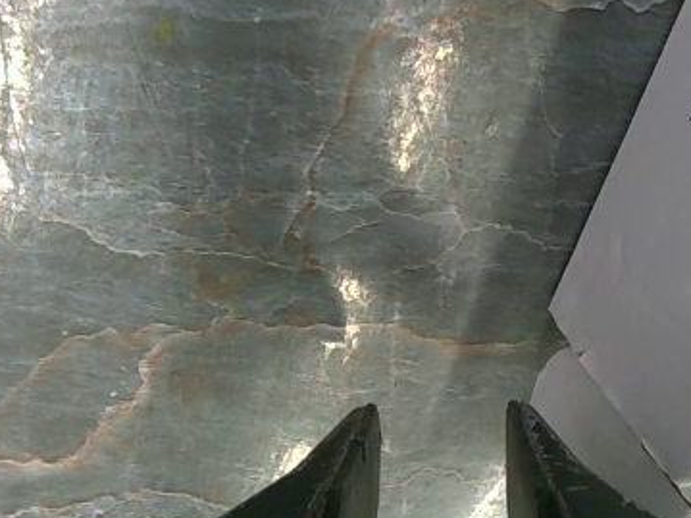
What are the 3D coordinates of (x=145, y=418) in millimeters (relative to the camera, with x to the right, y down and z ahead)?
(-42, 34, 163)

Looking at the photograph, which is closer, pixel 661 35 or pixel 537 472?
pixel 537 472

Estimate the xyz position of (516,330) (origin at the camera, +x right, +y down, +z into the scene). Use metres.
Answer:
(0.039, 0.016, 0.168)

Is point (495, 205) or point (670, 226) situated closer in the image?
point (670, 226)

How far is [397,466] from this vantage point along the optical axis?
181 mm

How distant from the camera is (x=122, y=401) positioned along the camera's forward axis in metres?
0.16

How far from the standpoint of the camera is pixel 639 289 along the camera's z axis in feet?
0.44

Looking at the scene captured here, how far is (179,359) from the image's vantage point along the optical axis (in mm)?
158

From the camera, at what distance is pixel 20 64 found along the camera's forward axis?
5.06 inches

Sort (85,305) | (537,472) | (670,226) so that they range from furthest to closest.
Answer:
(85,305)
(670,226)
(537,472)

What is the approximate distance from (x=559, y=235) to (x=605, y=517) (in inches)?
3.25

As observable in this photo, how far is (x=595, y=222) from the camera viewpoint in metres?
0.15

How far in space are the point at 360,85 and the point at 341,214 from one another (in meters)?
0.03

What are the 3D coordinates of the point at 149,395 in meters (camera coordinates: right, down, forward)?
(-0.040, 0.028, 0.160)

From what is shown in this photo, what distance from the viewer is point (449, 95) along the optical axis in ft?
0.46

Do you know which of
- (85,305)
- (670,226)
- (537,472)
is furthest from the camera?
(85,305)

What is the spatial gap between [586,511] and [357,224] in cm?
7.7

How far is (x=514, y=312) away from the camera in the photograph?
165mm

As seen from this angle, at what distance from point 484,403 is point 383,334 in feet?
0.11

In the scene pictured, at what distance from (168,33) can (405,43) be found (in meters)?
0.04

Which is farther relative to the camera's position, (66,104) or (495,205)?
(495,205)

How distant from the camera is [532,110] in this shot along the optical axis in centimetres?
14.5

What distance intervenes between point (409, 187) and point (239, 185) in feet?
0.10
